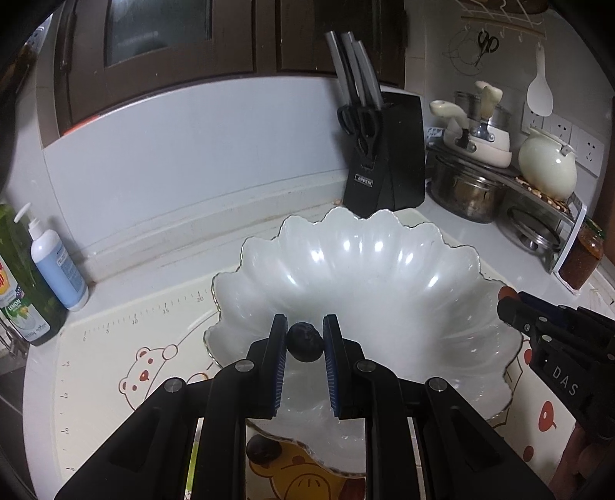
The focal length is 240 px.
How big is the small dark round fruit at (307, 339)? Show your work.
Physical span: about 1.8 cm
Edge pixels: (291, 354), (318, 331)
Span in pixels = sqrt((318 - 291)^2 + (354 - 331)^2) = 35 px
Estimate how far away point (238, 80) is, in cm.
26.3
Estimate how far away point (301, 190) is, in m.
0.42
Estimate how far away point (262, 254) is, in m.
0.25
